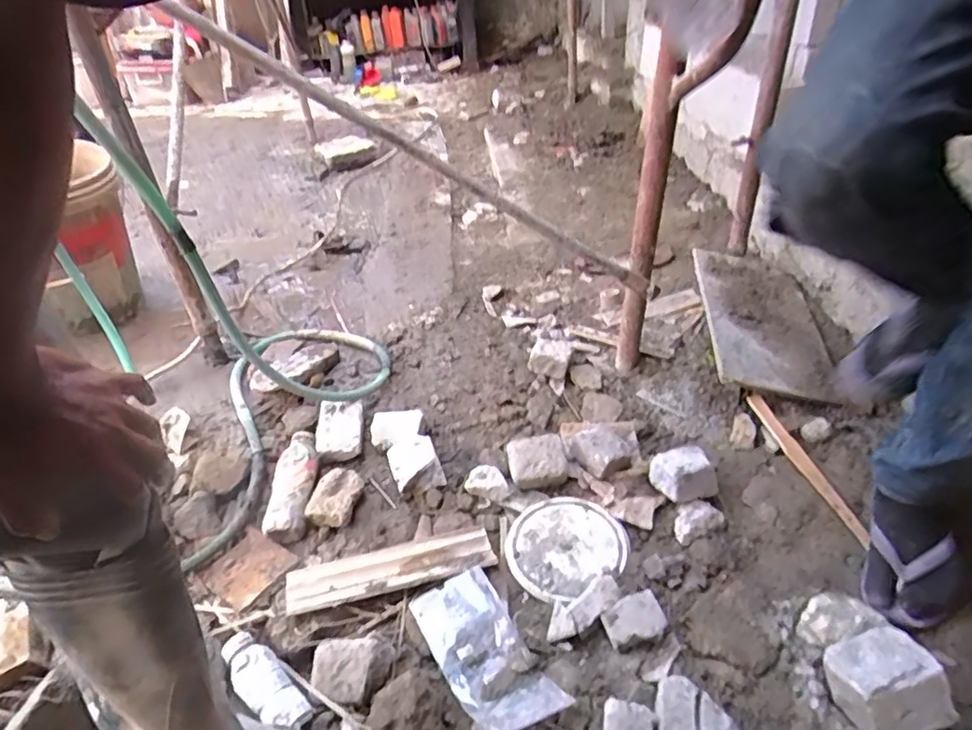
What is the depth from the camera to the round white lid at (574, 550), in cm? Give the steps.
Edges: (503, 548), (630, 548)
Actual span parallel to the image plane ≈ 18.6 cm
Span in pixels = 630 − 503 = 127 px
Focal length ≈ 600 px
Distance = focal length × actual span ÷ span in pixels = 600 × 18.6 ÷ 127 = 87.9 cm
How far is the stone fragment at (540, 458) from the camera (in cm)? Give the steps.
Edges: (507, 462), (568, 462)
Actual span parallel to the image plane ≈ 10.0 cm
Span in pixels = 568 − 507 = 61 px
Distance = focal length × actual span ÷ span in pixels = 600 × 10.0 ÷ 61 = 98.4 cm
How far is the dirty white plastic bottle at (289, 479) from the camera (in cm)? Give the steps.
Edges: (306, 431), (280, 542)
Actual span parallel to the image plane ≈ 18.6 cm
Span in pixels = √((306 − 280)² + (542 − 431)²) = 114 px
Distance = focal length × actual span ÷ span in pixels = 600 × 18.6 ÷ 114 = 97.9 cm
